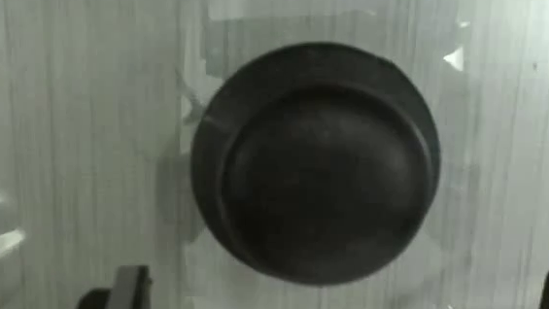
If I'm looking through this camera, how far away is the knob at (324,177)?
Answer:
0.153m
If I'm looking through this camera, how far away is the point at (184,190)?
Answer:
0.207m
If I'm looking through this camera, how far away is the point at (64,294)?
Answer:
0.213m
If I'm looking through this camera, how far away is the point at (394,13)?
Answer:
0.198m
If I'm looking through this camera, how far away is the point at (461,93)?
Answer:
0.202m
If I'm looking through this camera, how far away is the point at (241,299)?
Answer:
0.213m
